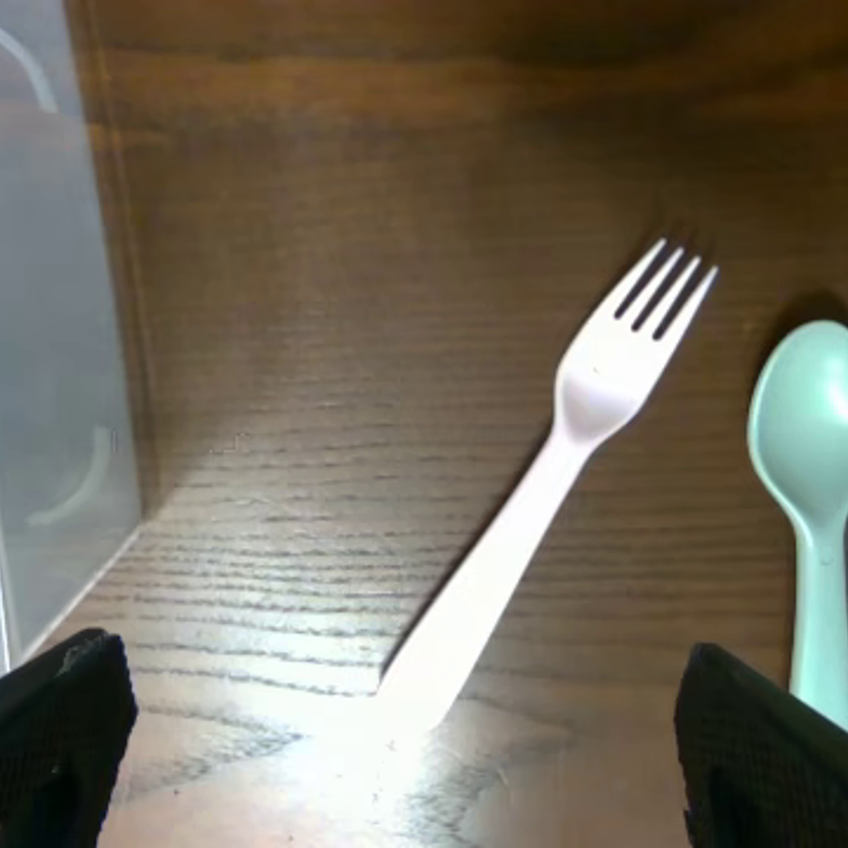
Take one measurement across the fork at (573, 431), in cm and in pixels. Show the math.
True size ≈ 16.6 cm
Opposite edges: (402, 732), (679, 247)
Size in the image = √((679 - 402)² + (732 - 247)²) = 559 px
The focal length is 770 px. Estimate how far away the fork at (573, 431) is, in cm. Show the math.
Distance = focal length × true size / size in the image = 770 × 16.6 / 559 = 22.9 cm
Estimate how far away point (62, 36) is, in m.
0.21
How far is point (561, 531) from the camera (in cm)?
22.4
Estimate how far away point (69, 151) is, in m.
0.21
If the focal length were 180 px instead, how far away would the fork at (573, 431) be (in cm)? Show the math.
Distance = focal length × true size / size in the image = 180 × 16.6 / 559 = 5.3 cm
